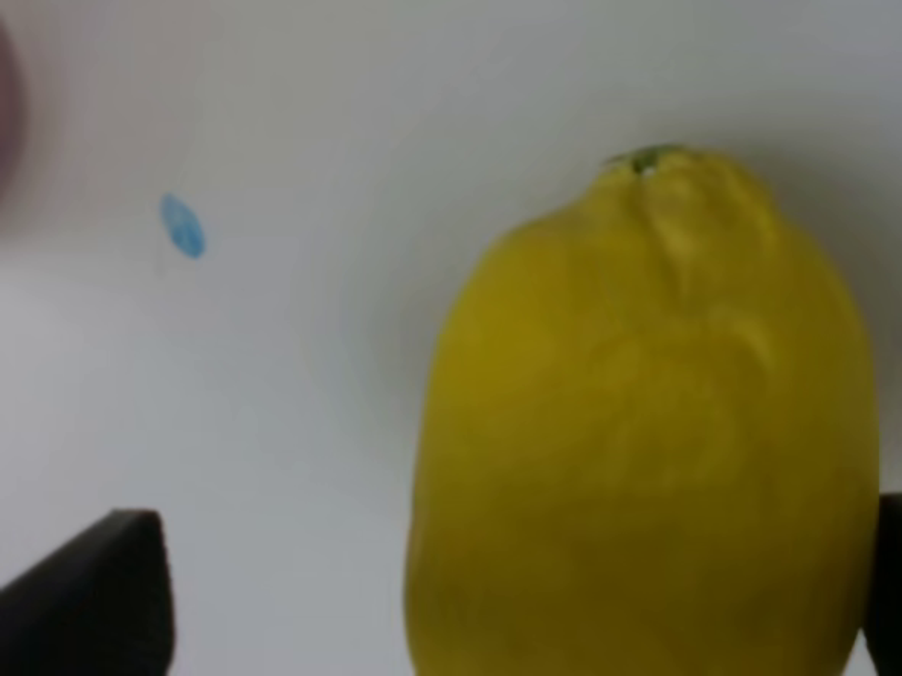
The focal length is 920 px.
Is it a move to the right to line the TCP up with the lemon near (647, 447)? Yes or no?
yes
